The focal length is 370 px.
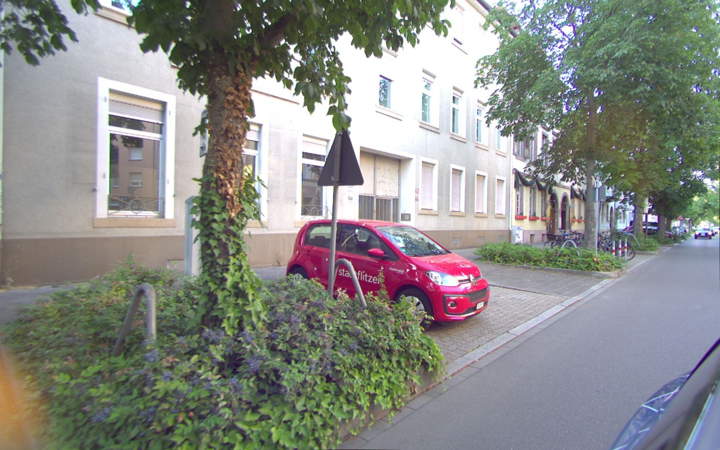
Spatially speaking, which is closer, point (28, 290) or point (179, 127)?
point (28, 290)

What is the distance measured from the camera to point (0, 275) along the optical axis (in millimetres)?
6113

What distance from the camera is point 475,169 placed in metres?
18.6

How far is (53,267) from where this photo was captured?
6.69 metres

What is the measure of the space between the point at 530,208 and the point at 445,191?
1089 centimetres

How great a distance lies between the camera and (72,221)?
22.8 feet

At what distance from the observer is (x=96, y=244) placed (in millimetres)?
7160

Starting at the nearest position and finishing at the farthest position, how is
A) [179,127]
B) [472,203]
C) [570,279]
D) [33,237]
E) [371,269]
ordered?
[371,269] < [33,237] < [179,127] < [570,279] < [472,203]

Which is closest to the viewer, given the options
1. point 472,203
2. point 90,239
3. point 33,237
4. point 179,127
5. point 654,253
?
point 33,237

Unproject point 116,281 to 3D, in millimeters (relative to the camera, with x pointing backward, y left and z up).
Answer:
(-4679, 3000, -728)

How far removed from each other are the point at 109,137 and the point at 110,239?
1.99m

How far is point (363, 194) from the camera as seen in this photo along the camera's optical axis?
13589 millimetres

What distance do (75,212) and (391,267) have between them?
6024mm

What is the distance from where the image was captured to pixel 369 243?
673 centimetres

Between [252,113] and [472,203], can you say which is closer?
[252,113]

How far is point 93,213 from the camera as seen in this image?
23.5ft

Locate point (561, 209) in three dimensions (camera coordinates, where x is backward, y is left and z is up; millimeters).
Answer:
(-29630, -16467, 880)

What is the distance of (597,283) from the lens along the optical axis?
947cm

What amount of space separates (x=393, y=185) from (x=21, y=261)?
37.2 ft

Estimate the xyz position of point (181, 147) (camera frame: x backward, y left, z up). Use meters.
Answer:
(-8.36, 3.90, 1.59)

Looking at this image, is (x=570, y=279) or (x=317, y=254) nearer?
(x=317, y=254)

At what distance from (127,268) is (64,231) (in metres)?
2.92

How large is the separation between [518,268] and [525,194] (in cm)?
1380
